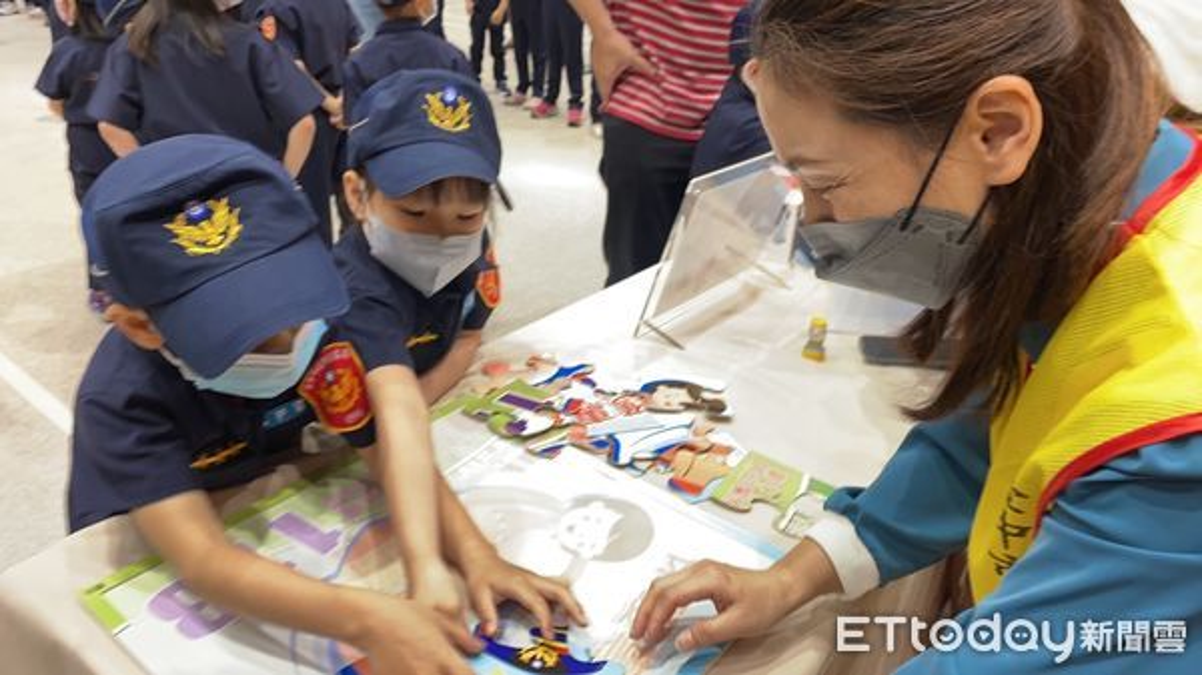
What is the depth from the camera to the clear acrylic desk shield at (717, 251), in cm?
138.8
